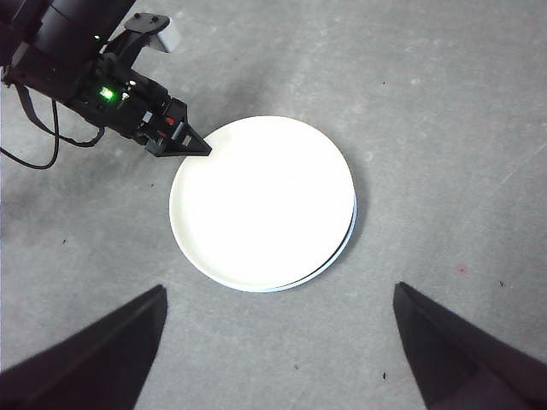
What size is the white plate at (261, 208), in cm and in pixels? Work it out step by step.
Physical span ≈ 21.0 cm
Opposite edges: (198, 269), (327, 139)
Span in the image = sqrt((327 - 198)^2 + (269 - 139)^2) = 183 px
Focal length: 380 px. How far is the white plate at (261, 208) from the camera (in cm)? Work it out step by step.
Distance from the camera = focal length * physical span / span in the image = 380 * 21.0 / 183 = 43.6 cm
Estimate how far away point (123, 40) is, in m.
0.37
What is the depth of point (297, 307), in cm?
39.6
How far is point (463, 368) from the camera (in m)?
0.08
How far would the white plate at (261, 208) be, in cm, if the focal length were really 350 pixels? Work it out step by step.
Distance from the camera = focal length * physical span / span in the image = 350 * 21.0 / 183 = 40.2 cm
